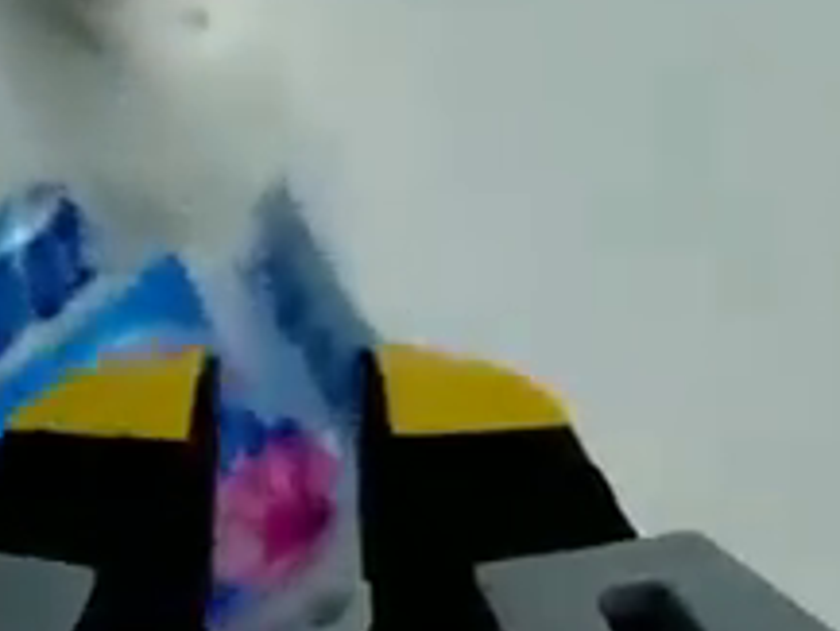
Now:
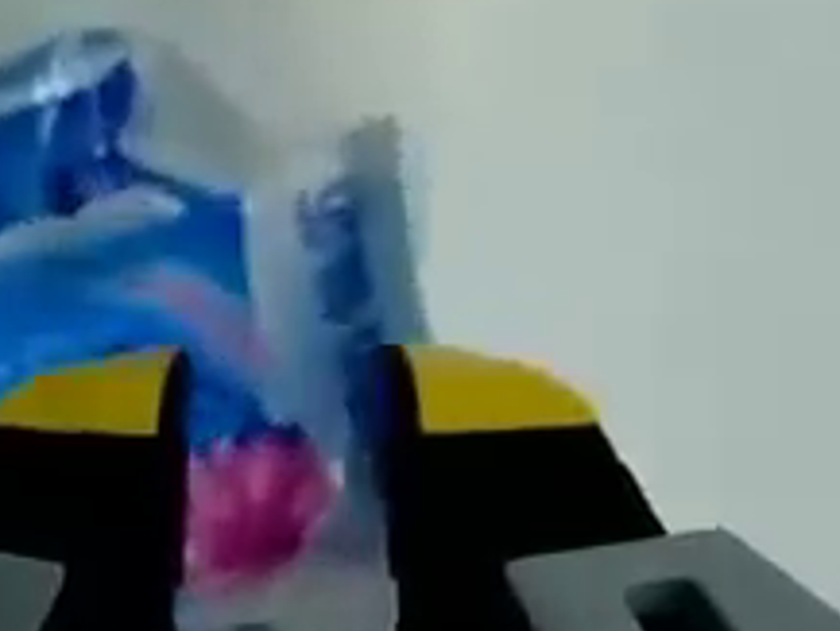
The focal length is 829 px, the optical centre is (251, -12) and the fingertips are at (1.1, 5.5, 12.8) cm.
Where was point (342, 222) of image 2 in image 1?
[273, 268]
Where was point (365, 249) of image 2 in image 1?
[300, 284]
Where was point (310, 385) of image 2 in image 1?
[294, 401]
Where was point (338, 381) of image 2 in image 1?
[315, 394]
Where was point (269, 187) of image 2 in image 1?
[208, 258]
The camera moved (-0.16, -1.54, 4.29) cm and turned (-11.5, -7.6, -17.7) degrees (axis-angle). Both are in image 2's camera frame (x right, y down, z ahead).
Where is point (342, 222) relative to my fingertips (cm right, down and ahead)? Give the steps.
Match in image 1: (273, 268)
Lens distortion: small
With the camera's turn undone = (273, 268) rotated by (11.5, 7.6, 17.7) degrees = (321, 106)
Disparity in y = 106 - 222 = -116 px
Pixels from centre = 106 - (-12) = 118 px
Depth = (focal length · move down - pixels from centre · move ahead) / disparity = (829 · (-1.54) - 118 · 4.29) / (-116) = (-1276.66 - 506.22) / (-116) = -1782.88 / (-116) = 15.4 cm
Right of the camera ≈ 1.7 cm
Down from the camera ≈ 4.5 cm
From the fingertips = (right, down, depth) - fingertips = (1.7, 4.5, 15.4) - (1.1, 5.5, 12.8) = (0.6, -1.0, 2.6) cm
Between the fingers? no
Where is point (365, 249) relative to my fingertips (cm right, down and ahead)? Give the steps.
Match in image 1: (300, 284)
Lens distortion: small
With the camera's turn undone = (300, 284) rotated by (11.5, 7.6, 17.7) degrees = (341, 128)
Disparity in y = 128 - 249 = -121 px
Pixels from centre = 128 - (-12) = 140 px
Depth = (focal length · move down - pixels from centre · move ahead) / disparity = (829 · (-1.54) - 140 · 4.29) / (-121) = (-1276.66 - 600.6) / (-121) = -1877.26 / (-121) = 15.5 cm
Right of the camera ≈ 2.2 cm
Down from the camera ≈ 5.1 cm
From the fingertips = (right, down, depth) - fingertips = (2.2, 5.1, 15.5) - (1.1, 5.5, 12.8) = (1.1, -0.4, 2.7) cm
Between the fingers? no
